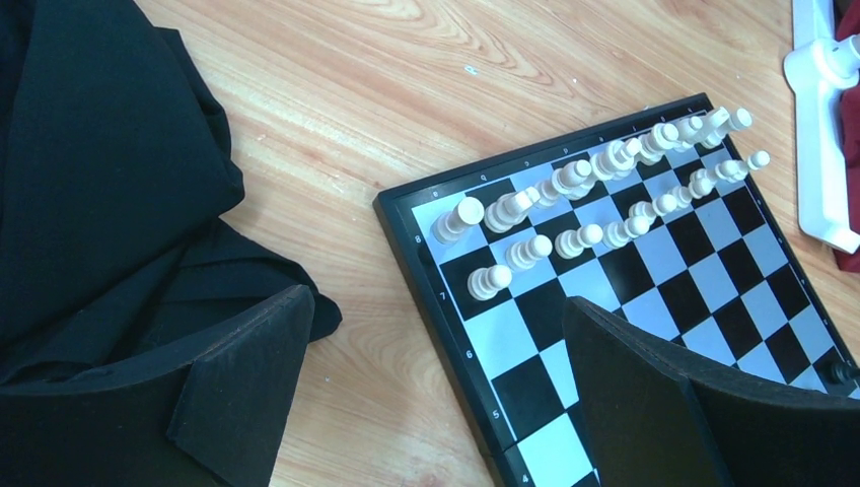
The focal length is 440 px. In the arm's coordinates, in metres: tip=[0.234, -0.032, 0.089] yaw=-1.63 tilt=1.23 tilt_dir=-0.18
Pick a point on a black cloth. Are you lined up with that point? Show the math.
Black cloth: pixel (130, 269)
Spot straight below the gripper: (385, 333)
Gap right in the picture ≈ -0.107 m
Gap up in the picture ≈ 0.013 m
Picture right, in the arm's axes = (cos(yaw), sin(yaw)) = (cos(-1.63), sin(-1.63)) = (-0.059, -0.998)
Picture up, in the arm's axes = (-sin(yaw), cos(yaw)) = (0.998, -0.059)
Move = gap right × picture right + gap up × picture up = -0.107 × (-0.059, -0.998) + 0.013 × (0.998, -0.059) = (0.019, 0.106) m
Target = tip + move = (0.234, -0.032) + (0.019, 0.106) = (0.253, 0.074) m
Distance to move = √(0.019² + 0.106²) = 0.108 m
Lined up (within 0.02 m)? 0.108 ≥ 0.02, so no
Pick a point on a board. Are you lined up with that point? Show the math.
Board: pixel (706, 283)
Spot straight below the gripper: (385, 333)
Gap right in the picture ≈ 0.204 m
Gap up in the picture ≈ 0.042 m
Picture right, in the arm's axes = (cos(yaw), sin(yaw)) = (cos(-1.63), sin(-1.63)) = (-0.059, -0.998)
Picture up, in the arm's axes = (-sin(yaw), cos(yaw)) = (0.998, -0.059)
Move = gap right × picture right + gap up × picture up = 0.204 × (-0.059, -0.998) + 0.042 × (0.998, -0.059) = (0.030, -0.206) m
Target = tip + move = (0.234, -0.032) + (0.030, -0.206) = (0.264, -0.238) m
Distance to move = √(0.030² + (-0.206)²) = 0.208 m
Lined up (within 0.02 m)? 0.208 ≥ 0.02, so no
